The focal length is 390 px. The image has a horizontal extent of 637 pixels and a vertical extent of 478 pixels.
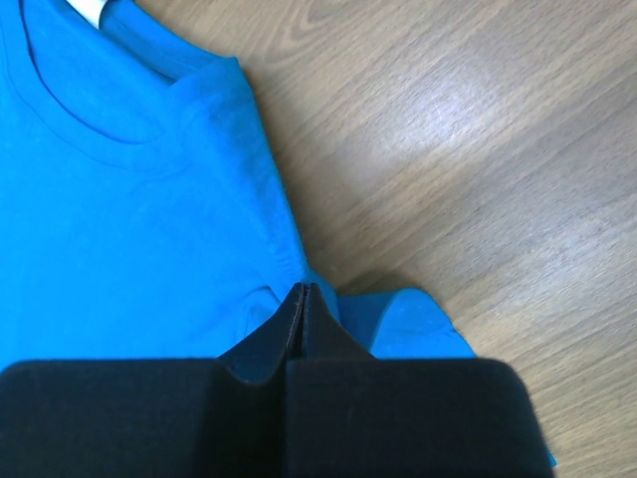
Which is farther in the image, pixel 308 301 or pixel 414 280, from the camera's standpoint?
pixel 414 280

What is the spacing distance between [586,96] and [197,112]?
6.91 inches

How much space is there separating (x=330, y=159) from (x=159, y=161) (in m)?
0.102

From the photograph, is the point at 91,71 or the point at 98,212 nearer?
the point at 91,71

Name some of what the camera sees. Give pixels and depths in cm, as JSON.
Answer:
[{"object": "sleeve", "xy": [418, 324], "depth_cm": 20.1}]

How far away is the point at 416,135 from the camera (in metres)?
0.189

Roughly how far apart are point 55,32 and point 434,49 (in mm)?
215

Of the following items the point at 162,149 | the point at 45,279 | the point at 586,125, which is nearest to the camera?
the point at 586,125

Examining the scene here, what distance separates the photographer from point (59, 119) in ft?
0.792

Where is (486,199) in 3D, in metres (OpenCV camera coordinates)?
(0.079, -0.020, 0.187)

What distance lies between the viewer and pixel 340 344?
89 millimetres

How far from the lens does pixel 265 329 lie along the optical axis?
3.94 inches

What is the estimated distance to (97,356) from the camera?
0.277 metres

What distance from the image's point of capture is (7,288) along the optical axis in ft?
0.925

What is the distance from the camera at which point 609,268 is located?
17.9 centimetres

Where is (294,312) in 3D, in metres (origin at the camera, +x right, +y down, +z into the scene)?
(-0.008, 0.021, 0.113)

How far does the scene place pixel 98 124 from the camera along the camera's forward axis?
234 mm

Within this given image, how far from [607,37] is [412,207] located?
0.353 ft
